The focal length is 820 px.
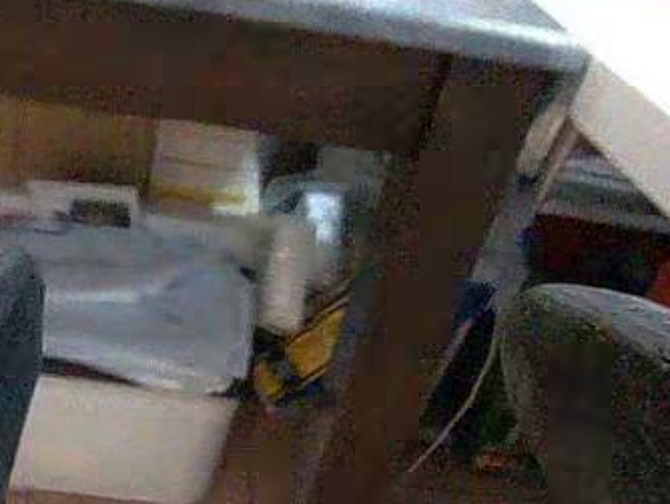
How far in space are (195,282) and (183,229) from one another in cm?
8.6

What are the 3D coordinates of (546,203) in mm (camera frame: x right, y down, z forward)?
(220, -51, 889)

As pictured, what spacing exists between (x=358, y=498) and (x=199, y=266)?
1.215ft

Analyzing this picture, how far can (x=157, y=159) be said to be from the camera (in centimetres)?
101.1

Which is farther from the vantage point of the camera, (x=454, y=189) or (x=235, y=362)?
(x=235, y=362)

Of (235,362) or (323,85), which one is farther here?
(235,362)

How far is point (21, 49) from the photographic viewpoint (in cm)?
42.6

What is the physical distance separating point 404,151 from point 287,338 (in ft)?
1.885

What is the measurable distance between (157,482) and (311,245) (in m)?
0.345

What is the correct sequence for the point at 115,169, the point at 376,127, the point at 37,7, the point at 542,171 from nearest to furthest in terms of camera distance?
the point at 37,7 → the point at 376,127 → the point at 542,171 → the point at 115,169

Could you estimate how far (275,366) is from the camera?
1074mm

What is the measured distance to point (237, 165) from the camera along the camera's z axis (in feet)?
3.395

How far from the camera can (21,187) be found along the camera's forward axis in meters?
0.972

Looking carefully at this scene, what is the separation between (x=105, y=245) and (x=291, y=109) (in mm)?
533

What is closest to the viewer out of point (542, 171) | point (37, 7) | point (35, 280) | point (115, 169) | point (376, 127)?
point (35, 280)

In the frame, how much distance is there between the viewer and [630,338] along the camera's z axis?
0.085 m

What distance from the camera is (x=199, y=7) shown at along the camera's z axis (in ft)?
1.362

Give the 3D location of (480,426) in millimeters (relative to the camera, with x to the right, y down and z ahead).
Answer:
(183, 223, 1074)

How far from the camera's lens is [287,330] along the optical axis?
3.343 feet

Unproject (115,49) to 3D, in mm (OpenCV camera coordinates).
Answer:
(-119, -110, 432)

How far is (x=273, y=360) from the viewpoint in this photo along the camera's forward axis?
3.506 feet

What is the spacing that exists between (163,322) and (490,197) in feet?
1.558

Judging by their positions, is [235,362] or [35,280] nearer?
[35,280]
